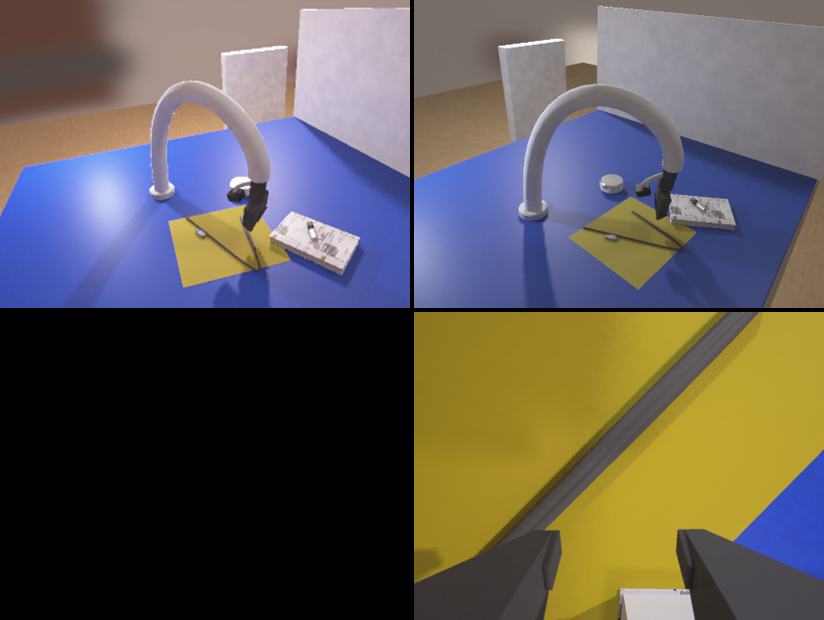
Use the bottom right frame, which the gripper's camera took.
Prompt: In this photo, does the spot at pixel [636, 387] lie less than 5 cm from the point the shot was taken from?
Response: no

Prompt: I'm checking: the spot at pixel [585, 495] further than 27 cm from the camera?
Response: no

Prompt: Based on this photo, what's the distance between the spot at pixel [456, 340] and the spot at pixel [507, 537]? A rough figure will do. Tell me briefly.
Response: Around 7 cm, point to point.

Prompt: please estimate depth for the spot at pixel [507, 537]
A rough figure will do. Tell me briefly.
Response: Maybe 12 cm.

